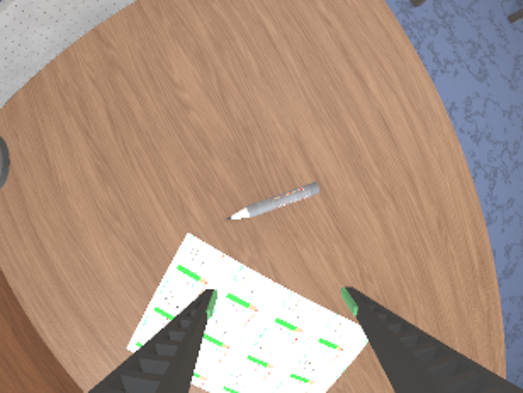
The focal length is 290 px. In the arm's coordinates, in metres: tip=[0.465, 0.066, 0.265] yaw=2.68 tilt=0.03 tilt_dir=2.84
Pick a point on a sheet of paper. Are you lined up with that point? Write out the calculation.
Sheet of paper: at (253, 334)
Going straight down, the gripper lands at: (261, 218)
Offset right in the image ≈ -0.012 m
Offset up in the image ≈ -0.158 m
Image right, in the arm's axes = (cos(yaw), sin(yaw)) = (cos(2.68), sin(2.68)) = (-0.895, 0.445)
Image up, in the arm's axes = (-sin(yaw), cos(yaw)) = (-0.445, -0.895)
Move = offset right × image right + offset up × image up = -0.012 × (-0.895, 0.445) + (-0.158) × (-0.445, -0.895) = (0.081, 0.136) m
New position = tip + move = (0.465, 0.066) + (0.081, 0.136) = (0.546, 0.202) m
Length of the move = √(0.081² + 0.136²) = 0.158 m
Lined up (within 0.02 m)? 0.158 ≥ 0.02, so no
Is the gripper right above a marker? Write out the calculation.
Marker: at (277, 201)
Going straight down, the gripper lands at: (261, 218)
Offset right in the image ≈ 0.017 m
Offset up in the image ≈ 0.022 m
Image right, in the arm's axes = (cos(yaw), sin(yaw)) = (cos(2.68), sin(2.68)) = (-0.895, 0.445)
Image up, in the arm's axes = (-sin(yaw), cos(yaw)) = (-0.445, -0.895)
Move = offset right × image right + offset up × image up = 0.017 × (-0.895, 0.445) + 0.022 × (-0.445, -0.895) = (-0.025, -0.012) m
New position = tip + move = (0.465, 0.066) + (-0.025, -0.012) = (0.440, 0.054) m
Length of the move = √((-0.025)² + (-0.012)²) = 0.028 m
Lined up (within 0.02 m)? 0.028 ≥ 0.02, so no
